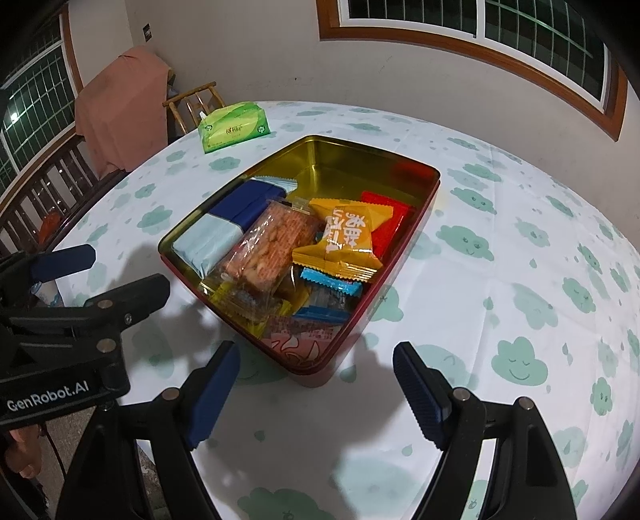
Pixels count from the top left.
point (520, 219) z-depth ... 24.0 cm
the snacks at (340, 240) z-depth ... 15.7 cm
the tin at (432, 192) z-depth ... 19.6 cm
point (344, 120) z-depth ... 43.9 cm
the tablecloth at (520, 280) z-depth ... 18.8 cm
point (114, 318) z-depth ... 7.2 cm
